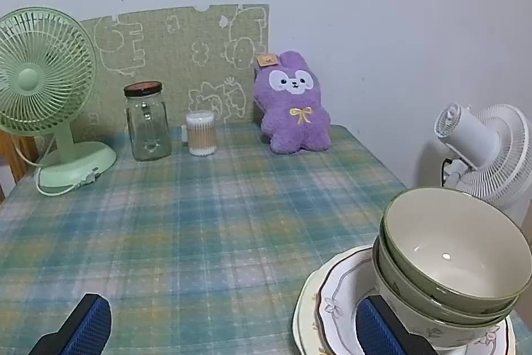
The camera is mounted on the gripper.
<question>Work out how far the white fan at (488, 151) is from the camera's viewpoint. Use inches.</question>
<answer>25.3 inches.</answer>
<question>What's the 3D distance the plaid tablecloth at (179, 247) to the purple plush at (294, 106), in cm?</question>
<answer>36.5 centimeters.</answer>
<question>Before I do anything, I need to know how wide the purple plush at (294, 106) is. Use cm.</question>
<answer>12.3 centimeters.</answer>
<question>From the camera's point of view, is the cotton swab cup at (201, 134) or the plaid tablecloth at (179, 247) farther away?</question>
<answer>The cotton swab cup.</answer>
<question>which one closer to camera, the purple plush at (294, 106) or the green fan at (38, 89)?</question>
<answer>The green fan.</answer>
